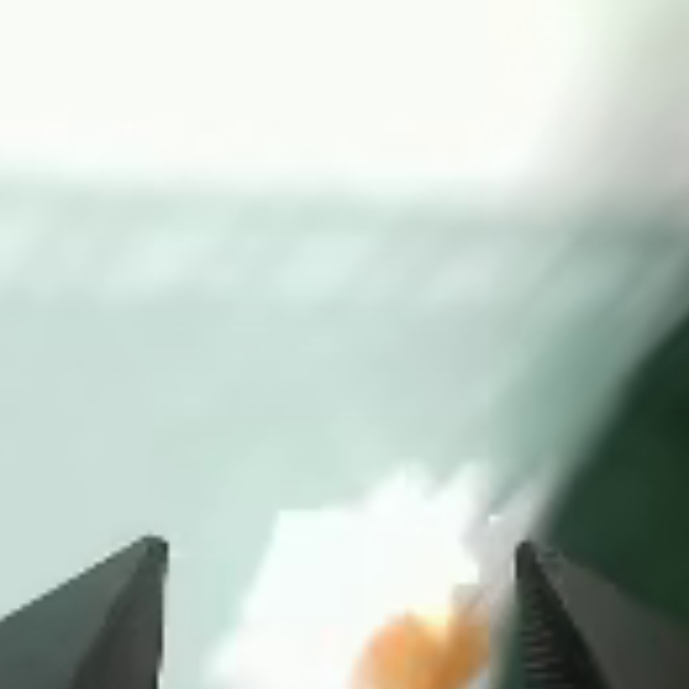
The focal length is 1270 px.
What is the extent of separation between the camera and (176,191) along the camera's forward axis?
0.25 metres

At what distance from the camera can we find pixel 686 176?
297mm

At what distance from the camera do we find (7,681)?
8.3 centimetres

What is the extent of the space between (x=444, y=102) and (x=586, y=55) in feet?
0.11

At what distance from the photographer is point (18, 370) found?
0.25m

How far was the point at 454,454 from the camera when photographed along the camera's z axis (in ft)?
0.99

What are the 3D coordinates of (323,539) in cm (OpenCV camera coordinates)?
(-0.5, 4.6, 29.6)

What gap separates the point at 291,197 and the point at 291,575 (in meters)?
0.09

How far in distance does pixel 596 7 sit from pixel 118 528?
15.2 cm

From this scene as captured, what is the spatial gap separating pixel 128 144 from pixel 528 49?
8.7 cm

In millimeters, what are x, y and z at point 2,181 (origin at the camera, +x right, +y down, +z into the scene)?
(-64, -30, 238)

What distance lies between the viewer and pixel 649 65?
282 mm

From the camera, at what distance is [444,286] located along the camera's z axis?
283 millimetres

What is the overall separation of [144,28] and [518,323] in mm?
110

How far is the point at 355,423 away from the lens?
28.7cm

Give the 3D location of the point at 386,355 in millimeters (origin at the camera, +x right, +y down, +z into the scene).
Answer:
(9, 2, 283)

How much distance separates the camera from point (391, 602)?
0.31 m

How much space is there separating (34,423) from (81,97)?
6.7cm
